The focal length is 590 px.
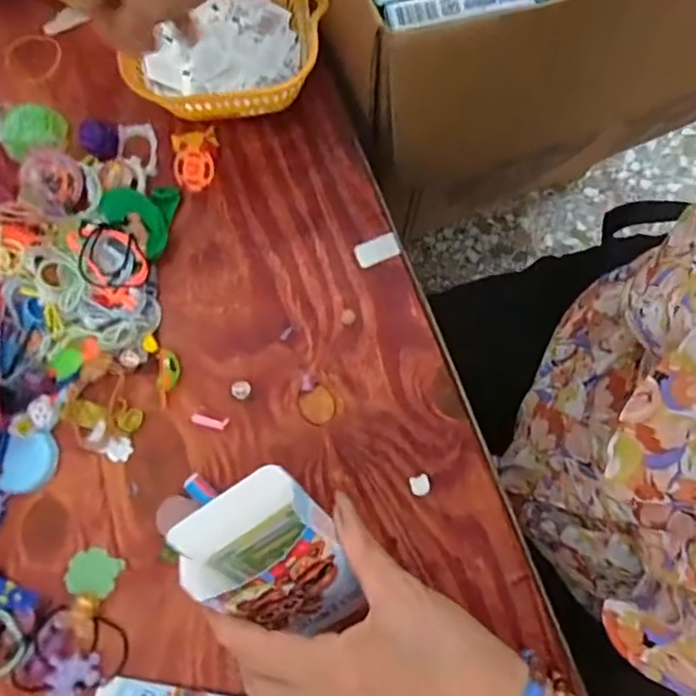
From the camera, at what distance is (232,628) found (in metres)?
0.298

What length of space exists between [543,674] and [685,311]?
7.24 inches

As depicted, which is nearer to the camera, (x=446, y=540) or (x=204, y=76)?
(x=446, y=540)

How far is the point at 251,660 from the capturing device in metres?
0.289

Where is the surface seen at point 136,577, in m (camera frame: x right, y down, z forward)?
(-0.134, 0.145, 0.389)

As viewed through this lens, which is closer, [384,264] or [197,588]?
[197,588]

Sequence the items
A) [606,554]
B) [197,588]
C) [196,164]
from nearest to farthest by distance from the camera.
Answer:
[197,588] < [606,554] < [196,164]

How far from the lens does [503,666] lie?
0.287m

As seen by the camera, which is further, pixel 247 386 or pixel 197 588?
pixel 247 386

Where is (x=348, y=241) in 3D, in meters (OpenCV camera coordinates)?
(0.000, -0.078, 0.427)

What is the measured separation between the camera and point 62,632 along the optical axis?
0.377 m

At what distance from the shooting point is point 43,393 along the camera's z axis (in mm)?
405

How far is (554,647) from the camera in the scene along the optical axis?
0.375 meters

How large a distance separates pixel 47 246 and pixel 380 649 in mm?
332

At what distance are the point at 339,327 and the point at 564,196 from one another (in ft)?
2.718

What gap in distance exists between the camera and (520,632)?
0.377 m

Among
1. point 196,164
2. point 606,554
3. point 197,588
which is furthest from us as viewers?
point 196,164

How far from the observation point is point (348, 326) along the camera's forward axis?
414mm

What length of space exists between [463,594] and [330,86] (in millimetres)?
376

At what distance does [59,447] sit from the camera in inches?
15.90

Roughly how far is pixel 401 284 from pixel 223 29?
0.245 meters

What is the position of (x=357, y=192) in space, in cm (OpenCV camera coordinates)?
(0.7, -11.7, 43.5)

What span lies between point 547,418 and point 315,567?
0.197m
